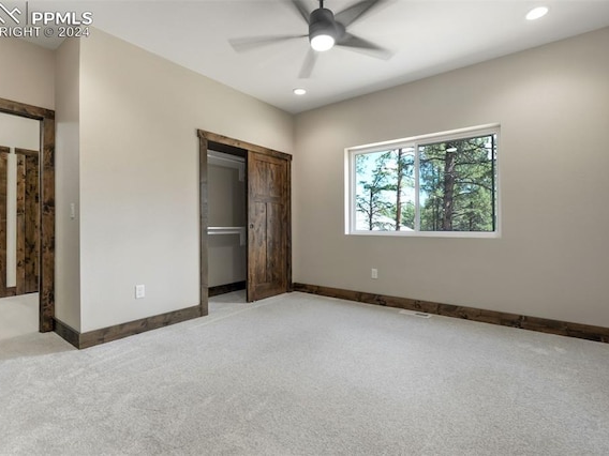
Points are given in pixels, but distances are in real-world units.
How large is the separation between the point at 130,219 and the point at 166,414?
1929 mm

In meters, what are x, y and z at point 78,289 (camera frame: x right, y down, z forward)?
(-1.94, 0.53, 2.71)

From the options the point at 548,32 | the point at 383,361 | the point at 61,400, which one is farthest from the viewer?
the point at 548,32

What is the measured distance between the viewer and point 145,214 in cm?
314

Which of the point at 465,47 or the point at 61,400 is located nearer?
the point at 61,400

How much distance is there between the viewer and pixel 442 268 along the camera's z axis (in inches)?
147

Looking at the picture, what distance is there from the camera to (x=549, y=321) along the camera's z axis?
307 cm

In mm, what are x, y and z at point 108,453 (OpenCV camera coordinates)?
(-878, 1013, 1418)

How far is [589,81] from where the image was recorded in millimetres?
2898

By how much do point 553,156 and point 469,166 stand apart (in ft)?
2.55

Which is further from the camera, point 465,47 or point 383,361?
point 465,47

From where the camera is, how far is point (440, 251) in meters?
3.74

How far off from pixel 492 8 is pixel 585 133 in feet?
4.69

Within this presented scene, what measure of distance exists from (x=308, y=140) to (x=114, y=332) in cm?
356

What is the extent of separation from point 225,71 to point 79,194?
2.03m

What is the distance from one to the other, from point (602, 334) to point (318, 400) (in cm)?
272

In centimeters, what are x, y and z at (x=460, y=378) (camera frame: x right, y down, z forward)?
(104, 101, 214)

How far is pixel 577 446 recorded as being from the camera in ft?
4.83

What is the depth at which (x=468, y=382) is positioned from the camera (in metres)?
2.08

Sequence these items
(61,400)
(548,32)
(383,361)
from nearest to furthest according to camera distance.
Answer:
(61,400) < (383,361) < (548,32)

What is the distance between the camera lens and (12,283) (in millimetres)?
4671

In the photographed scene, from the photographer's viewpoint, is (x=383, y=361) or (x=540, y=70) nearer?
(x=383, y=361)

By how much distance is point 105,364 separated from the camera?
2.35 m
